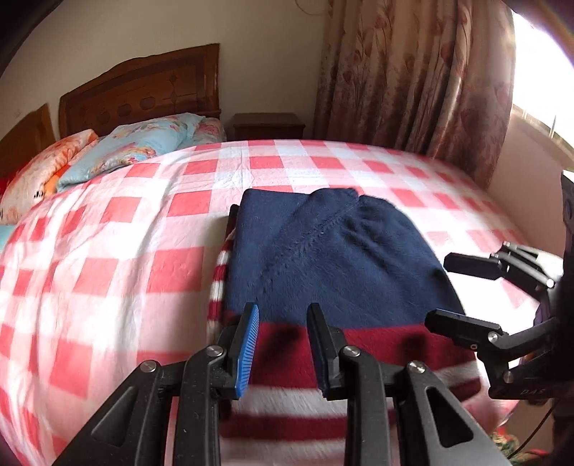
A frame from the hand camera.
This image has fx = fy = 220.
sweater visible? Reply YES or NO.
YES
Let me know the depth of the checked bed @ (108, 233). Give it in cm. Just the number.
21.9
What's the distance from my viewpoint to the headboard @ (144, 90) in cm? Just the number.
103.3
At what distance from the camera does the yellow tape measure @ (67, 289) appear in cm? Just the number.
no yellow tape measure visible
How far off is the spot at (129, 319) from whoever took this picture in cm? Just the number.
15.6
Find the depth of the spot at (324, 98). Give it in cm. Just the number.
124.7
